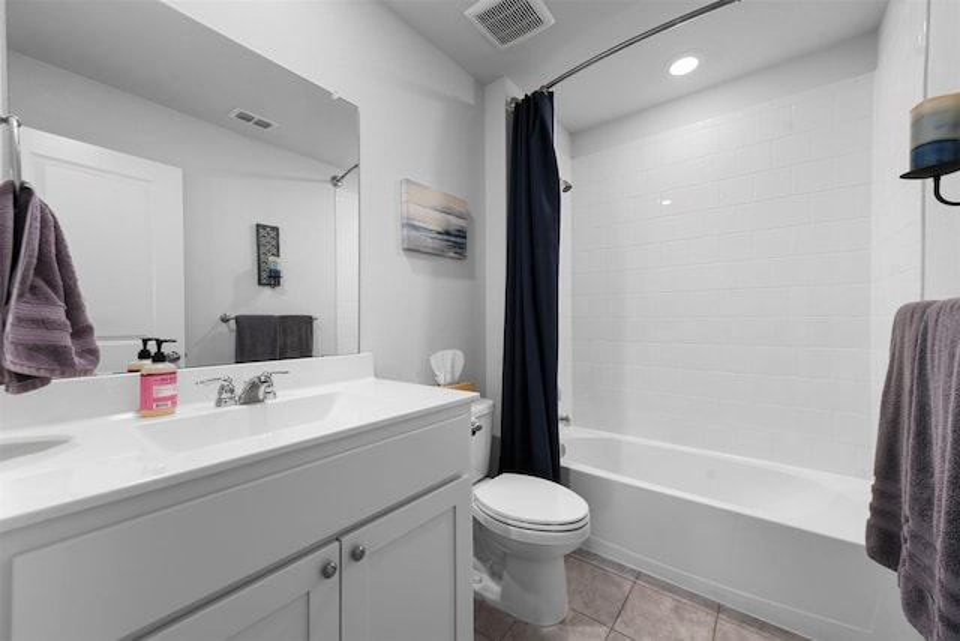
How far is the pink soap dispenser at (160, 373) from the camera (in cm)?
91.2
